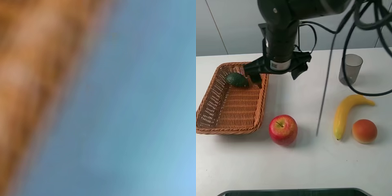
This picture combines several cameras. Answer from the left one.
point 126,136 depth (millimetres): 243
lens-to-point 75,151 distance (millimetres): 242
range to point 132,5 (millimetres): 240
